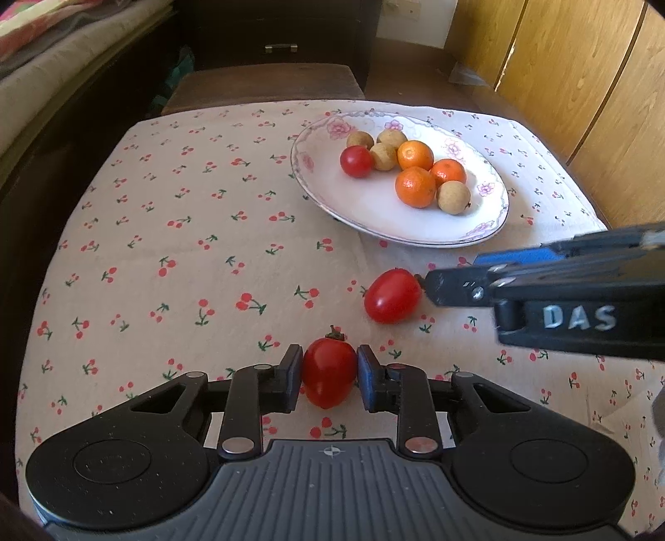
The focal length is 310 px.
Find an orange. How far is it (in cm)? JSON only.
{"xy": [414, 184], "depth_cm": 22.7}
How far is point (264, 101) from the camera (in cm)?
34.1
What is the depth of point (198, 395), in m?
0.083
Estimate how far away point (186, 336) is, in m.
0.171
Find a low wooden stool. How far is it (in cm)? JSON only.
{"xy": [220, 87], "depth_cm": 36.3}
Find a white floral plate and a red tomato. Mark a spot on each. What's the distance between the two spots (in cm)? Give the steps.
White floral plate: at (368, 203), depth ~ 24.2 cm
Red tomato: at (328, 363), depth ~ 13.8 cm
Gap across the image ~ 10.4 cm
Depth gap = 24.2 - 13.8 = 10.4 cm
Total distance = sqrt(gap across the image**2 + depth gap**2) = sqrt(10.4**2 + 10.4**2) = 14.7 cm
